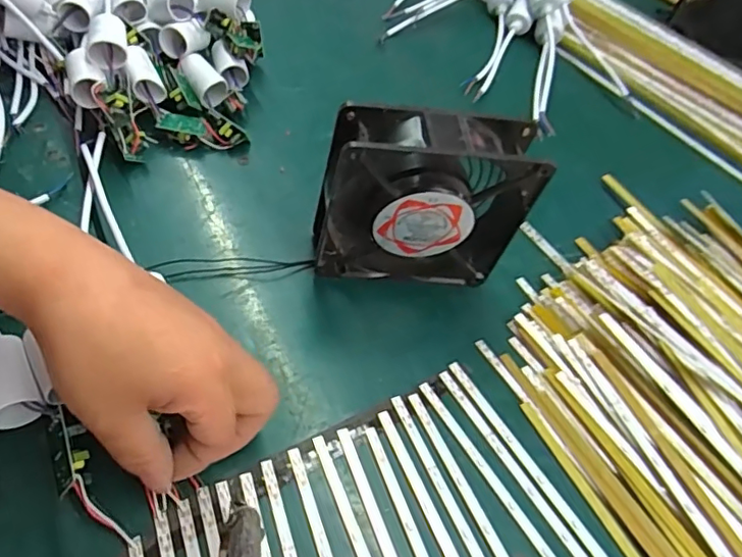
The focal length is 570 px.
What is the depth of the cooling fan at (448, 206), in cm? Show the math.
Opposite edges: (324, 172), (555, 172)
Actual size ≈ 14.5 cm
Apparent size = 555 − 324 = 231 px
Distance = focal length × actual size ÷ apparent size = 570 × 14.5 ÷ 231 = 35.8 cm
